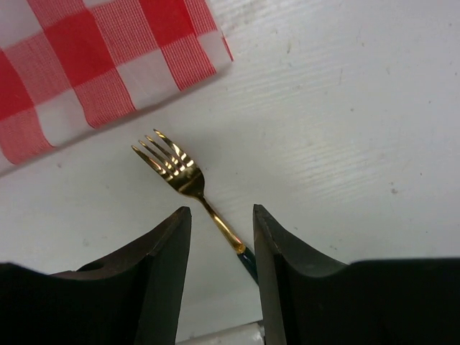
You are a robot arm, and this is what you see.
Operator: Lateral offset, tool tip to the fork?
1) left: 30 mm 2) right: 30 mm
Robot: 1)
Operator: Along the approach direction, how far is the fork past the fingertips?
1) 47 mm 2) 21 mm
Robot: 1)
